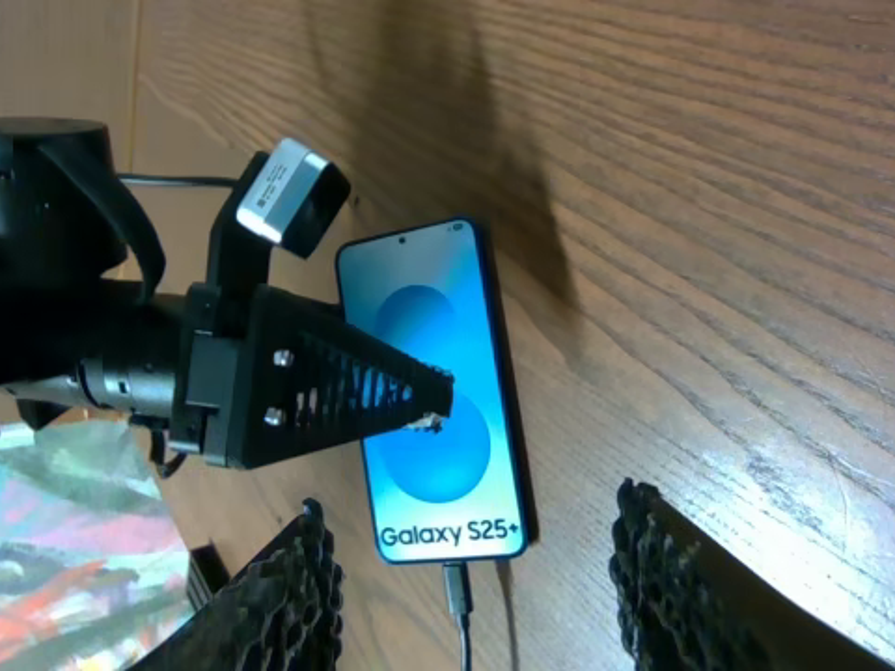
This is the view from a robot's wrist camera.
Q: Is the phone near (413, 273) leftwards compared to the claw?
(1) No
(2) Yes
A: (2) Yes
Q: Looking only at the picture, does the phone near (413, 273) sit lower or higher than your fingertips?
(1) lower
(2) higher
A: (2) higher
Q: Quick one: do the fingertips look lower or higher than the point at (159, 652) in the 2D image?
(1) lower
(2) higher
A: (2) higher
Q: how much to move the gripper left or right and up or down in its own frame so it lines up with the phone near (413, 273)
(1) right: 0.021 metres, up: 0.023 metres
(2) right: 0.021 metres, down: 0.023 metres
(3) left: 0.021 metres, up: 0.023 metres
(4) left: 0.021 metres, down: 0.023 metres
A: (4) left: 0.021 metres, down: 0.023 metres
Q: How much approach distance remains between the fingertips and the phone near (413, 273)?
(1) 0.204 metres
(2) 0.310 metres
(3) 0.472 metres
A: (1) 0.204 metres
